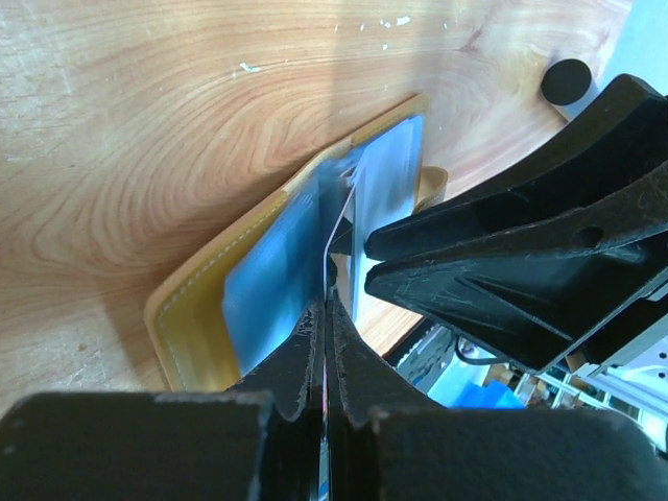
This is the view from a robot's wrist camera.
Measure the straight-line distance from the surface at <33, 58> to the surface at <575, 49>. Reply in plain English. Measured point to point, the surface at <33, 58> and the surface at <575, 49> are 46.4 centimeters apart.
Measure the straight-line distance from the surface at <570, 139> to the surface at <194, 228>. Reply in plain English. Measured point to point, the surface at <570, 139> and the surface at <194, 228> are 14.4 centimeters apart.
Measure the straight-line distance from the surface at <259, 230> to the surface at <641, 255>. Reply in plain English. Measured point to point, the surface at <259, 230> and the surface at <641, 255> are 12.3 centimeters apart.
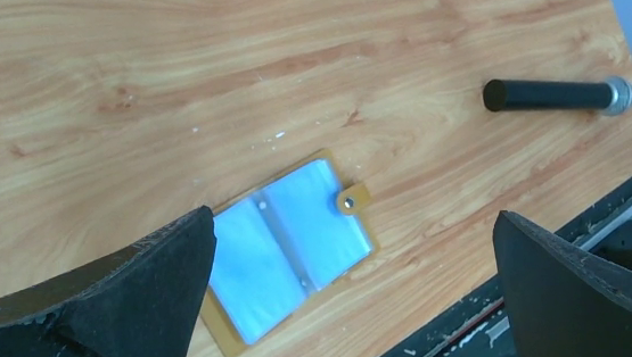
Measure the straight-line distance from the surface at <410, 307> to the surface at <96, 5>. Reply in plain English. Measured point to point, the surface at <410, 307> and the surface at <96, 5> are 36.0 centimeters apart.
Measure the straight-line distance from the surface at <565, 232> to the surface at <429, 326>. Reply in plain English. Measured point to point, the surface at <565, 232> and the surface at <429, 326> are 22.7 centimeters apart.
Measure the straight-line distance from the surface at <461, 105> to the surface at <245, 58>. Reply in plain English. Measured point to point, the surface at <461, 105> and the surface at <245, 58> are 23.9 centimeters apart.
